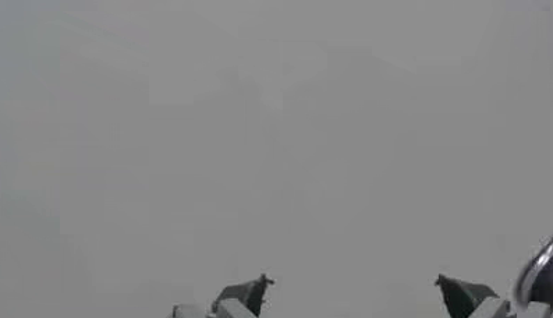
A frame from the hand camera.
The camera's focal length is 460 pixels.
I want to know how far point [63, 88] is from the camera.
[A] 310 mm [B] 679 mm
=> B
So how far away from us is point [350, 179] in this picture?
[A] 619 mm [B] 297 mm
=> A
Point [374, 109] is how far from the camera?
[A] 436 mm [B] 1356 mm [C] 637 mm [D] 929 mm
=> C
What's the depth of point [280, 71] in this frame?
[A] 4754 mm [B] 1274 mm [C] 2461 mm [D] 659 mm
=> D
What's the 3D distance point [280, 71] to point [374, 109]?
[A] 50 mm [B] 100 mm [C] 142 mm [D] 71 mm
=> C
